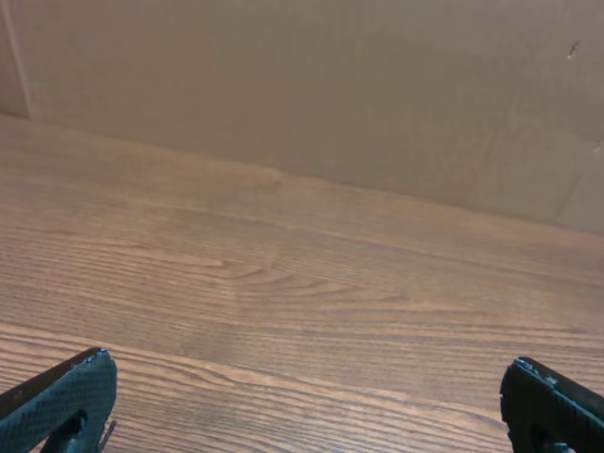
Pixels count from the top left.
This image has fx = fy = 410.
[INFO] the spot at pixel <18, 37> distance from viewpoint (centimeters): 54
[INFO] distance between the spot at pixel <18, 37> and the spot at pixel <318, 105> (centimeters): 40
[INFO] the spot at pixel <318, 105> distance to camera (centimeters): 55
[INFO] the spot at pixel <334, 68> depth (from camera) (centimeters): 52
